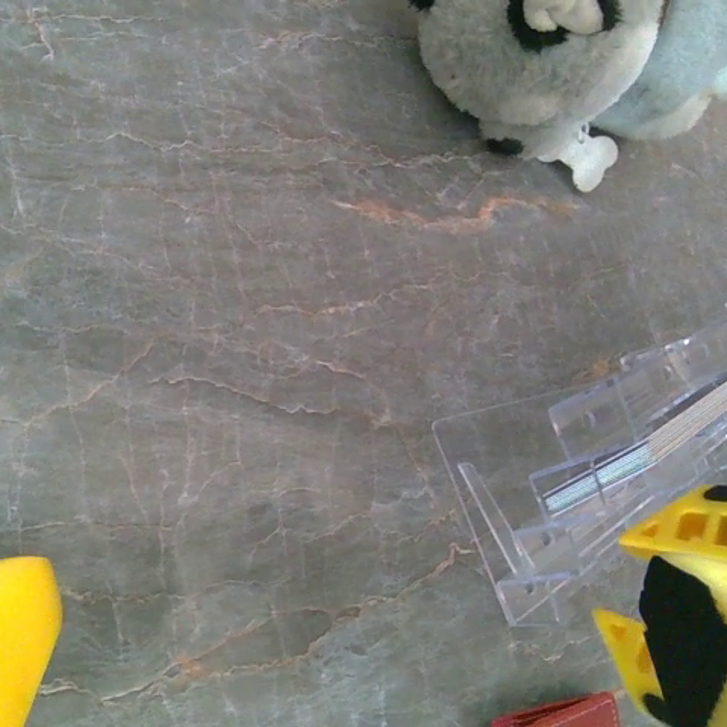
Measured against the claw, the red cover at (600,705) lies right.
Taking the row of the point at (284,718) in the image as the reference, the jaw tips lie above it.
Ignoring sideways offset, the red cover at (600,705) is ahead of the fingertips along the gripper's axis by 10.8 centimetres.
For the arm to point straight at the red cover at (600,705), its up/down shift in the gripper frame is 18.6 centimetres down.
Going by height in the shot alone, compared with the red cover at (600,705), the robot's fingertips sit higher.
